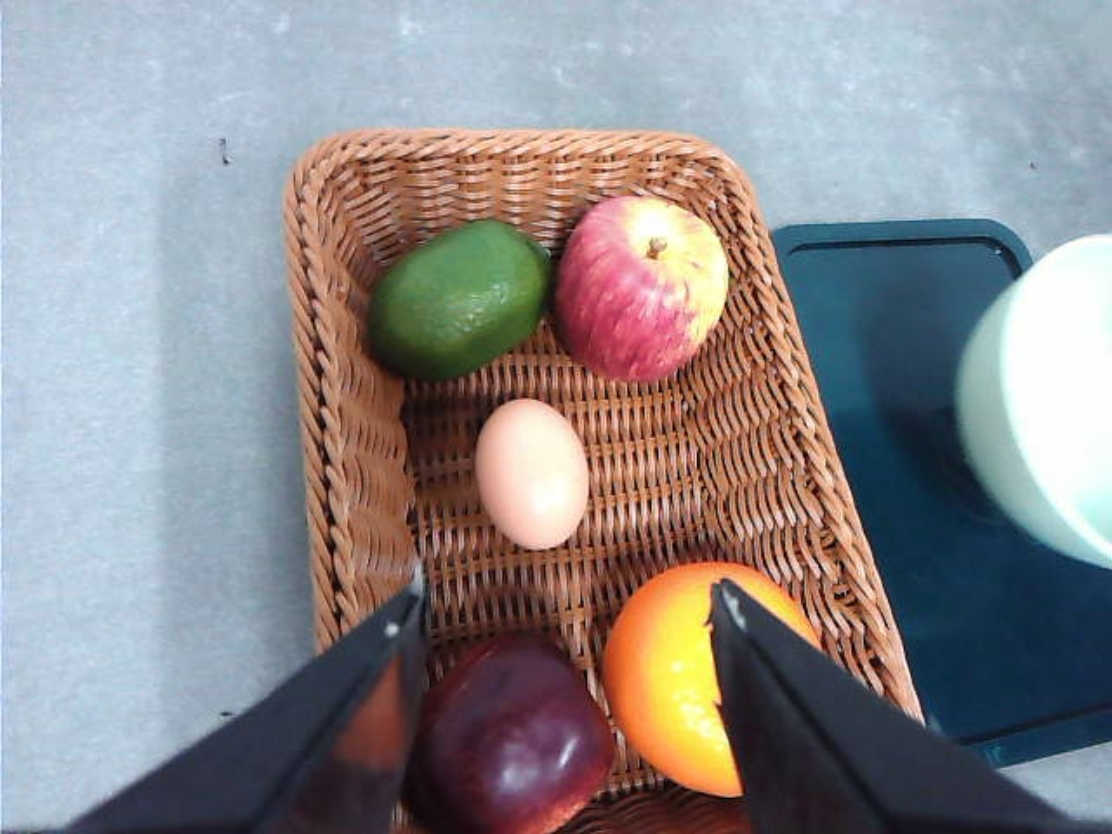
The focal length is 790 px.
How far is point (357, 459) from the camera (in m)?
0.285
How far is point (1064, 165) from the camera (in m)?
0.498
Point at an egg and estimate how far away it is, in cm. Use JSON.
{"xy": [532, 469], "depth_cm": 29.6}
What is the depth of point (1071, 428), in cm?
38.1
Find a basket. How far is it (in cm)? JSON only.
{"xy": [341, 417], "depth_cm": 28.0}
